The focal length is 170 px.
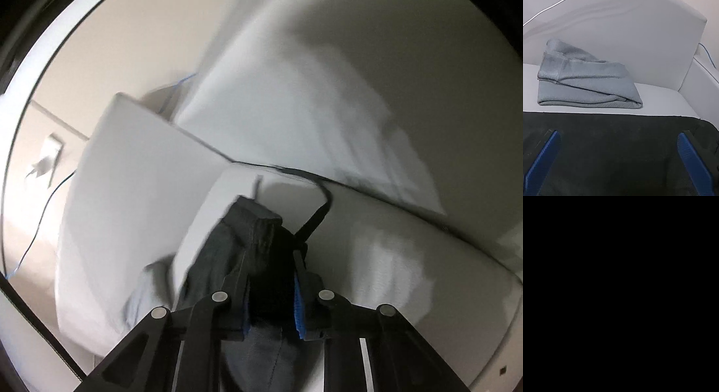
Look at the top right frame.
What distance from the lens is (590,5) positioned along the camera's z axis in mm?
602

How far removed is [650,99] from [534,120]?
533 millimetres

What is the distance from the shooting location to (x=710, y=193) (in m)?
0.068

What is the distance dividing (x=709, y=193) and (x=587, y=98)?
0.543 metres

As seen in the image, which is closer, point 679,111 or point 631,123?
point 631,123

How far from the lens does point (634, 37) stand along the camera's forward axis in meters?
0.739

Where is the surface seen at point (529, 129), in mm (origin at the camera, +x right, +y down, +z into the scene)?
(-241, 86, 390)

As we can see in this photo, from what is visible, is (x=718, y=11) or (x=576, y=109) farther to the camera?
(x=718, y=11)

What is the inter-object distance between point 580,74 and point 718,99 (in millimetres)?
631

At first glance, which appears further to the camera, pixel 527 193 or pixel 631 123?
pixel 631 123

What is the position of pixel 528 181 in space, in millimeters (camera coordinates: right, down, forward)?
(-47, 43, 68)

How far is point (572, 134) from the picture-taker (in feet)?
1.402

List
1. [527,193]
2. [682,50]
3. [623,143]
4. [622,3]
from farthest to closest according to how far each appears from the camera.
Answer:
[682,50], [622,3], [623,143], [527,193]

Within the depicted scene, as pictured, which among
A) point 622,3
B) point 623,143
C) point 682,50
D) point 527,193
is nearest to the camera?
point 527,193

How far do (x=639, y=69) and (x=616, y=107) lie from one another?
11.48 inches

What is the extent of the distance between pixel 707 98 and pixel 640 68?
38.0 centimetres

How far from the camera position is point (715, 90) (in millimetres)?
726

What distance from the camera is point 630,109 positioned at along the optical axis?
671mm

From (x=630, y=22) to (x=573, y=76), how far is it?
34.8 centimetres

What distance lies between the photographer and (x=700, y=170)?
0.274ft

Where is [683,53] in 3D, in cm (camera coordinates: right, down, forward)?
(34.7, -24.5, 86.4)

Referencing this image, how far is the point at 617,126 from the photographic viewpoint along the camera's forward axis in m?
0.508

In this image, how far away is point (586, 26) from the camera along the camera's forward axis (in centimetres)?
64.8
